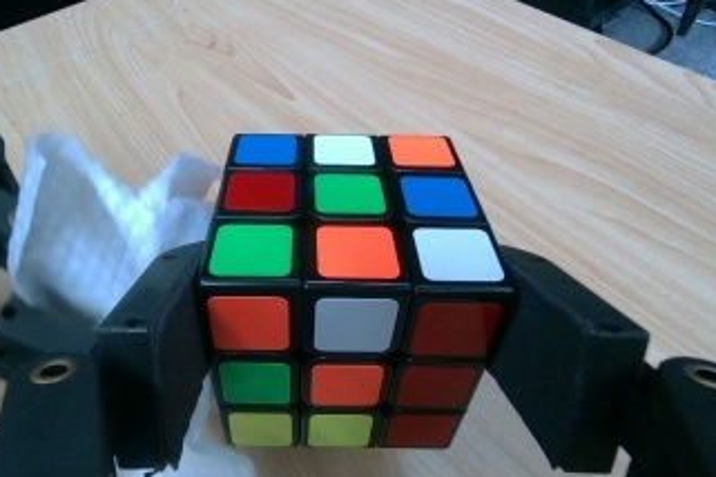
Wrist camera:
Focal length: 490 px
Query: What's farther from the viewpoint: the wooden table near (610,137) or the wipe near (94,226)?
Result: wooden table
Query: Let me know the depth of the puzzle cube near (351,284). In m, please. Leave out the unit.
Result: 0.075
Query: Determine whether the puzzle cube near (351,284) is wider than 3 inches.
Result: no
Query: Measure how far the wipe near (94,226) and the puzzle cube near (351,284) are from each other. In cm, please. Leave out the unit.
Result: 6.1
